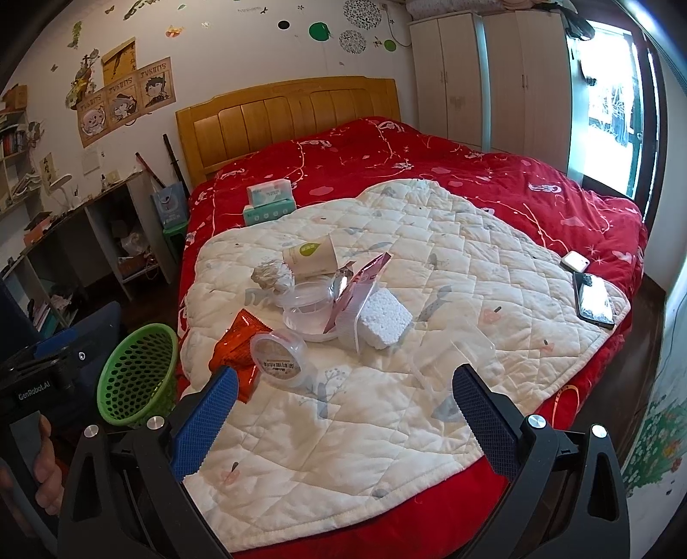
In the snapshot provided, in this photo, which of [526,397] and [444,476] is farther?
[526,397]

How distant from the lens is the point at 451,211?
66.2 cm

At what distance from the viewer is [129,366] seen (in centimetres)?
49.4

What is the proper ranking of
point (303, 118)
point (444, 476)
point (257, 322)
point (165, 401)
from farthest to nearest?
point (303, 118)
point (165, 401)
point (257, 322)
point (444, 476)

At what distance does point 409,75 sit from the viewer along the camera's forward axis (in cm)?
177.6

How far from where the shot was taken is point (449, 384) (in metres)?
0.259

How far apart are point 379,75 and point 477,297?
2339mm

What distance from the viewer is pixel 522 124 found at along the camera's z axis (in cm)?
124.7

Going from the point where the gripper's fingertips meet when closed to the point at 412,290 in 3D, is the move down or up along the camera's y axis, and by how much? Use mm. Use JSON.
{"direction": "up", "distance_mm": 40}

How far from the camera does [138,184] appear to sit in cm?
121.3

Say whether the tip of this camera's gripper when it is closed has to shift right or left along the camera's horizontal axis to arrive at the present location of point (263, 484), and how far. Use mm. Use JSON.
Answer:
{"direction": "left", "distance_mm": 74}

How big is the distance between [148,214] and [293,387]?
174.9cm

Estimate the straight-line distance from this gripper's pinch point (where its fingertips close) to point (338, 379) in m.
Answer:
0.163

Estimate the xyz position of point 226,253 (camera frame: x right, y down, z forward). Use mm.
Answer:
(-263, -90, 557)

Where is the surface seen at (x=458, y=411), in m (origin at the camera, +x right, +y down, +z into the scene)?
(0.120, 0.123, 0.236)

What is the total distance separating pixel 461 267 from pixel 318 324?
0.275 metres

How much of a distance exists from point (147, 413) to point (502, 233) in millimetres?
829

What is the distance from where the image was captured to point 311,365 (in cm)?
29.4

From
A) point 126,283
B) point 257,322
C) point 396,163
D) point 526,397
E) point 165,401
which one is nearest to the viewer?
point 526,397

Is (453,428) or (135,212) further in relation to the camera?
(135,212)

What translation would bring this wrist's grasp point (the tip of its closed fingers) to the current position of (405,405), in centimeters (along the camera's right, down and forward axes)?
(6.3, 7.8, 11.9)

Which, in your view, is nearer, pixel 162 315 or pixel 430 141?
pixel 162 315

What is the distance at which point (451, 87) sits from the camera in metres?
1.544

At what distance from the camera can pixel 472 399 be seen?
8.7 centimetres

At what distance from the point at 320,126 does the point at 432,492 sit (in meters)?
2.116

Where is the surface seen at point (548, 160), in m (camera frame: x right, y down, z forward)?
(1.392, -0.894, 1.216)

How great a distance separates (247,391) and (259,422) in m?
0.039
